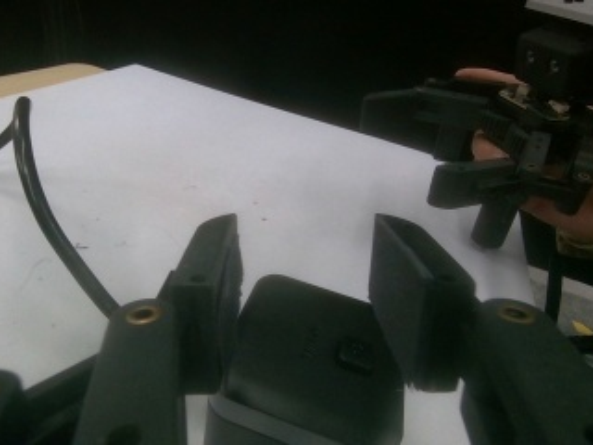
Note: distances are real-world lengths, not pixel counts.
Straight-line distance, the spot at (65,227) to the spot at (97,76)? about 12 inches
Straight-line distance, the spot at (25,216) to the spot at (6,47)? about 54 inches
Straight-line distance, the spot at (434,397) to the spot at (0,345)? about 8 inches
